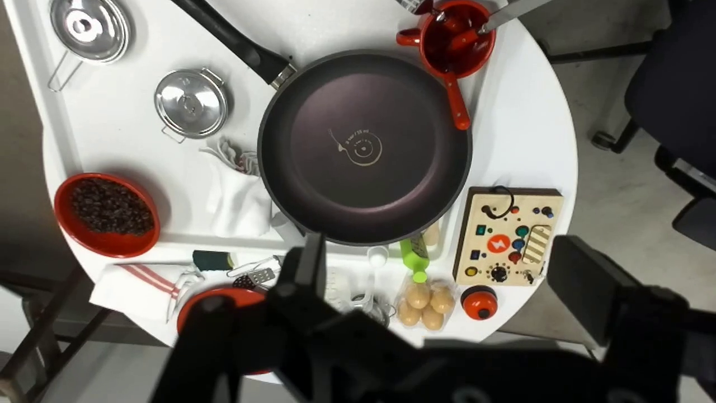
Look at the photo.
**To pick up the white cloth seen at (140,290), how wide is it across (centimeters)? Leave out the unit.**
10.6

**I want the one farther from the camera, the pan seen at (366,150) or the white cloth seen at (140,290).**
white cloth

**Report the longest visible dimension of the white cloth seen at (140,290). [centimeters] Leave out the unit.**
17.9

